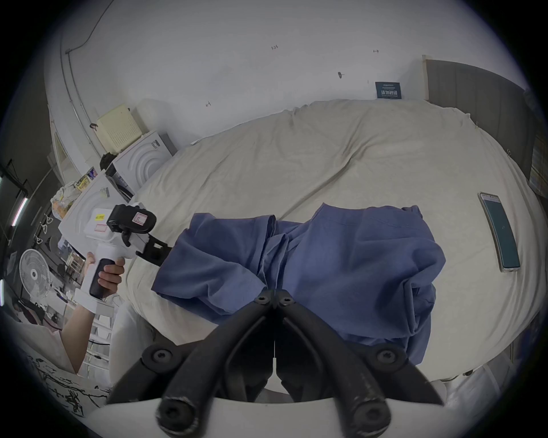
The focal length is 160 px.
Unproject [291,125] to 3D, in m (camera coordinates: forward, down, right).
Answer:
(0.580, -0.376, 0.070)

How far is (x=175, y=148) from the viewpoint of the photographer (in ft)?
4.647

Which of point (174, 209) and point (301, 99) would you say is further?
point (301, 99)

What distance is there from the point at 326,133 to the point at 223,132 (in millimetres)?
849

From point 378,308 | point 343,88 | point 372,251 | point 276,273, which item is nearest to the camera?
point 378,308

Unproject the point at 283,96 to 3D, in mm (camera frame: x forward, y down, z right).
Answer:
(878, -817, 61)

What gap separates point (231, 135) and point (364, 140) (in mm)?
701

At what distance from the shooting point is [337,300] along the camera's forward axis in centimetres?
12.9

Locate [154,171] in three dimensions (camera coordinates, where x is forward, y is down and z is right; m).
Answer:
(1.156, -0.429, -1.068)

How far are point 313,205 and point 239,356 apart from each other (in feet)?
0.797

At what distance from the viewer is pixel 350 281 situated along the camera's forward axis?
0.434 feet

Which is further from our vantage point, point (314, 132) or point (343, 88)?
point (343, 88)

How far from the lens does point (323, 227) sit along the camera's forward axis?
0.616 feet

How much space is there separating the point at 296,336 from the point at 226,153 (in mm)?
644

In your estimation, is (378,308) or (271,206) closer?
(378,308)

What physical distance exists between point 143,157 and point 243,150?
116.8cm

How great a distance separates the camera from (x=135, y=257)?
0.354 meters

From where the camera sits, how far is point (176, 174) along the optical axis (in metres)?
0.665

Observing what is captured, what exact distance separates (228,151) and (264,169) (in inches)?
11.54

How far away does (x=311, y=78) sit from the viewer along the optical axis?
0.744 metres

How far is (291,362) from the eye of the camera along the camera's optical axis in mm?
66

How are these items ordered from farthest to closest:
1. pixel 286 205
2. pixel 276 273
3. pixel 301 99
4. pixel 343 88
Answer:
pixel 301 99 → pixel 343 88 → pixel 286 205 → pixel 276 273

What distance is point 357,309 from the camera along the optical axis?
0.115m
